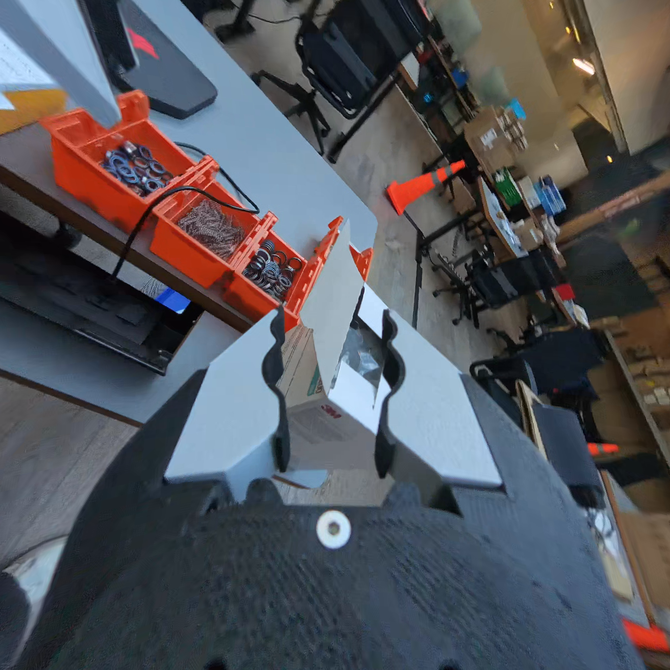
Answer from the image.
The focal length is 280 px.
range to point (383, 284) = 228 cm
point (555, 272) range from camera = 238 cm
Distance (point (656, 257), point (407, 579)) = 699 cm
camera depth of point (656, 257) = 455 cm
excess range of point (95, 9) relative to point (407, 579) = 5 cm
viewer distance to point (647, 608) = 149 cm
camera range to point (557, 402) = 471 cm
